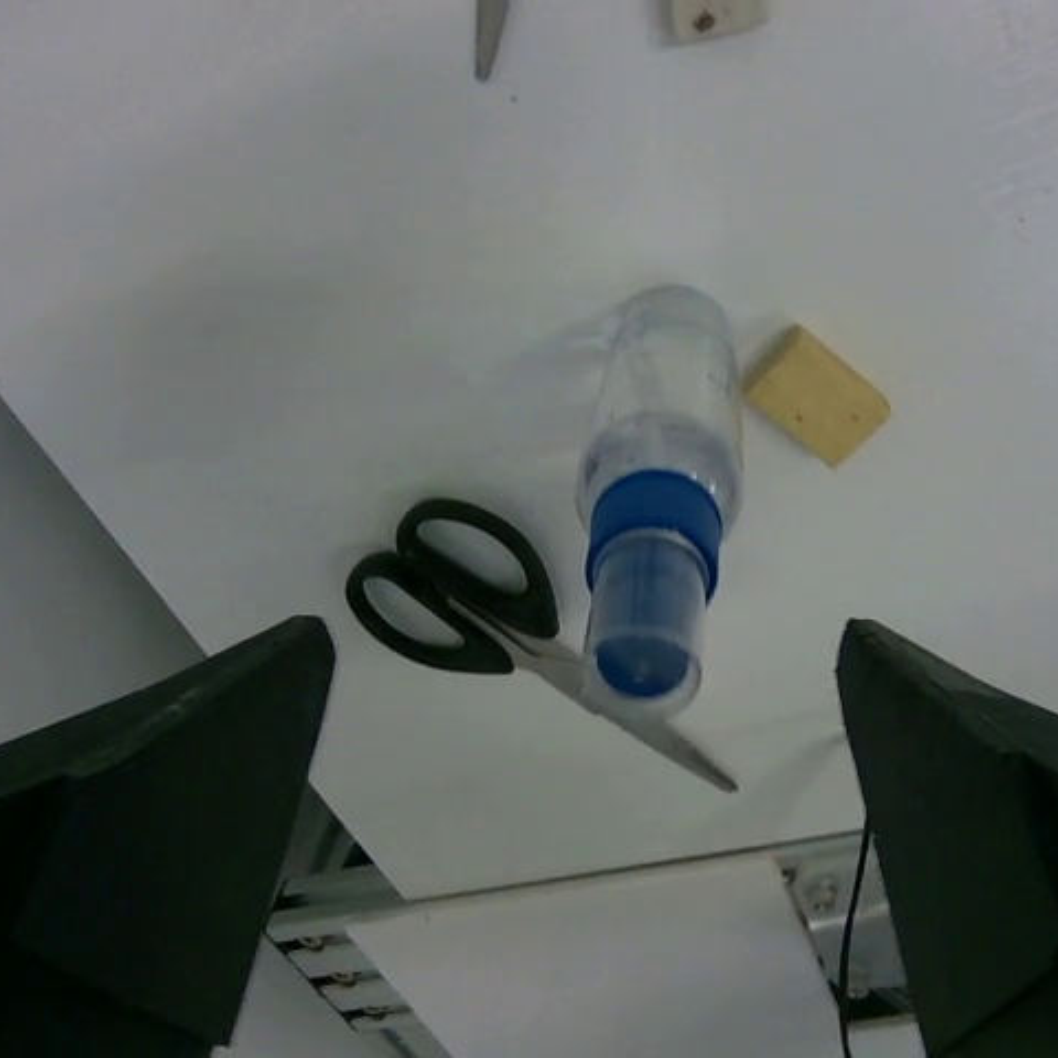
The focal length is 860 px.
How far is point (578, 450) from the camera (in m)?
0.246
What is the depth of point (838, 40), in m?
0.184
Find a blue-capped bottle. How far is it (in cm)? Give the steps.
Pixel: (660, 472)
Opposite edges: (578, 501), (739, 501)
Size in pixels = 739 - 578 = 161 px
Actual size ≈ 2.9 cm
Depth = focal length · actual size / size in pixels = 860 · 2.9 / 161 = 15.5 cm
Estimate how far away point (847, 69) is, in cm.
18.7
